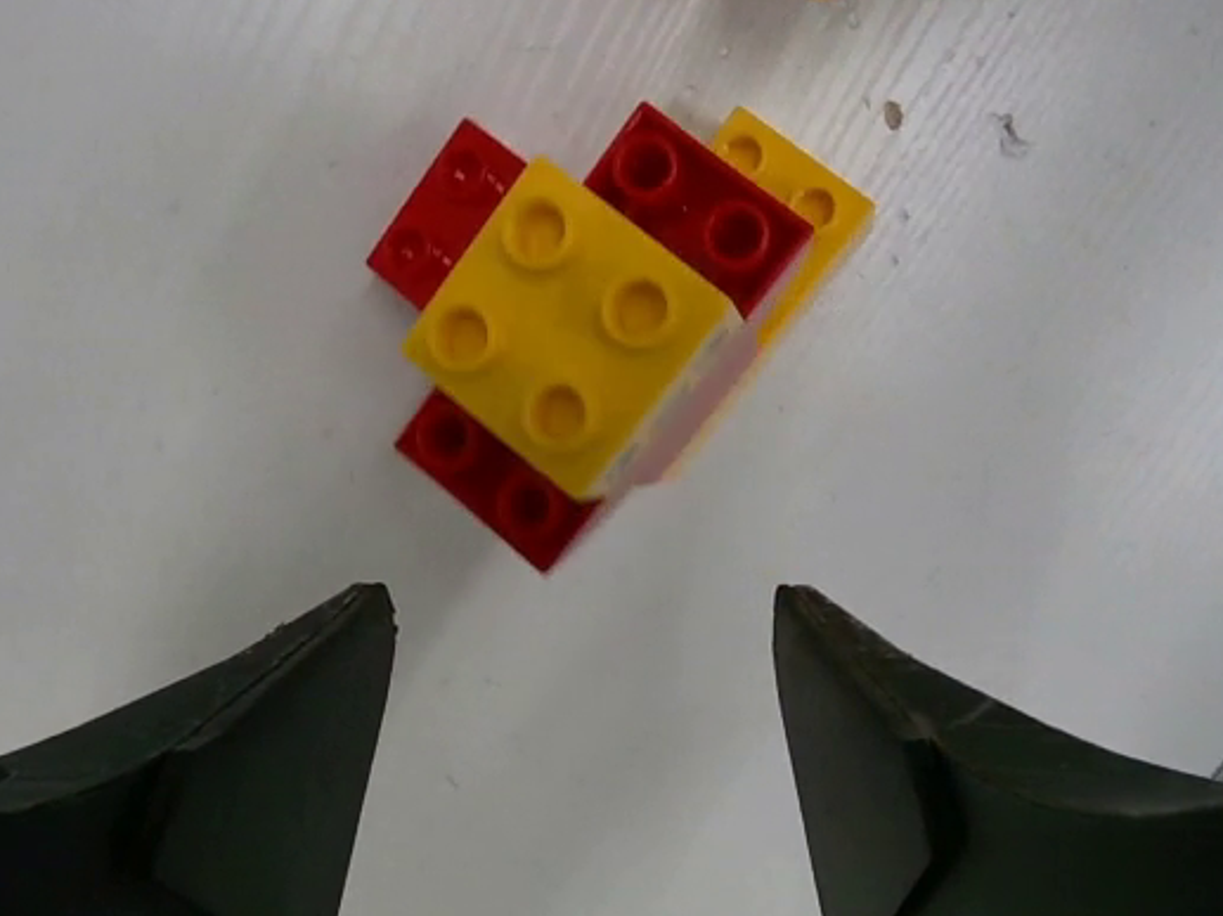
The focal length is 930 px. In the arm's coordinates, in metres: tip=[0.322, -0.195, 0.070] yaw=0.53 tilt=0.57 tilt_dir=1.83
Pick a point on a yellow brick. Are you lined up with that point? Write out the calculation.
Yellow brick: pixel (566, 330)
Spot straight below the gripper: (540, 488)
Gap right in the picture: about -0.004 m
Gap up in the picture: about 0.047 m
Picture right, in the arm's axes = (cos(yaw), sin(yaw)) = (cos(0.53), sin(0.53)) = (0.863, 0.506)
Picture up, in the arm's axes = (-sin(yaw), cos(yaw)) = (-0.506, 0.863)
Move = gap right * picture right + gap up * picture up = -0.004 * (0.863, 0.506) + 0.047 * (-0.506, 0.863) = (-0.027, 0.039) m
Goal = tip + move = (0.322, -0.195) + (-0.027, 0.039) = (0.295, -0.156) m
Length of the move = sqrt((-0.027)^2 + 0.039^2) = 0.047 m
Lined up (within 0.02 m)? 0.047 >= 0.02, so no
